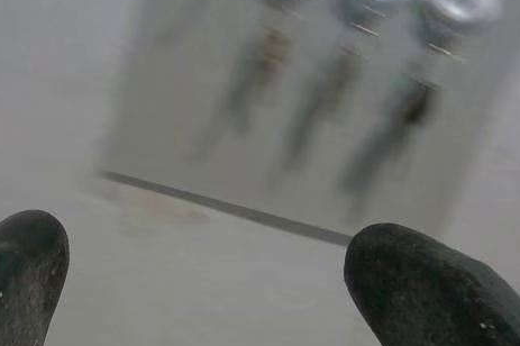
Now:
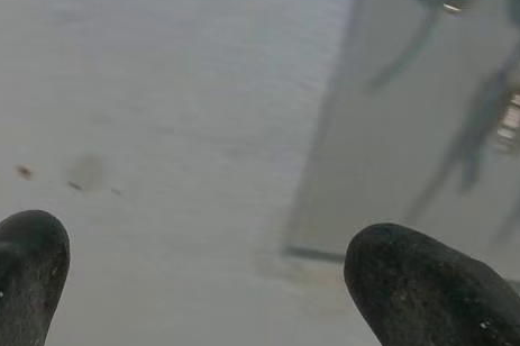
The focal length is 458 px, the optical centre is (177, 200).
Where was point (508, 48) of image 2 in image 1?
[254, 20]
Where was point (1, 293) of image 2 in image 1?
on the gripper
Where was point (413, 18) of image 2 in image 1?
out of view
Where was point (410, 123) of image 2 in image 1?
[188, 75]
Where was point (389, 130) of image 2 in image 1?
[173, 80]
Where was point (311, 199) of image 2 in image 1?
[120, 132]
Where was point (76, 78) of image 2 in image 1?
out of view
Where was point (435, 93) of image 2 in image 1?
[204, 52]
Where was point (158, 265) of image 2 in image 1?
[12, 178]
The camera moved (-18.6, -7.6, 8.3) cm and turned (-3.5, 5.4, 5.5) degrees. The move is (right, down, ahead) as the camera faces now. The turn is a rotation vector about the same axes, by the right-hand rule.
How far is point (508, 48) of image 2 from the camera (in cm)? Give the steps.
Same point in image 1: (254, 20)
Lens distortion: small
With the camera's turn undone = (254, 20) rotated by (3.5, -5.4, -5.5) degrees = (193, -16)
Parallax in x = 193 − 508 = -315 px
Pixels from centre = 193 − 177 = 16 px
Depth = (focal length × move right − pixels from centre × move ahead) ÷ parallax = (458 × (-18.6) − 16 × 8.3) ÷ (-315) = (-8518.8 − 132.8) ÷ (-315) = -8651.6 ÷ (-315) = 27.5 cm
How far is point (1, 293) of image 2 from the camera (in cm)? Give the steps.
Same point in image 1: it moves with the camera, so can't triangulate
Depth by eye ≈ 6.8 cm
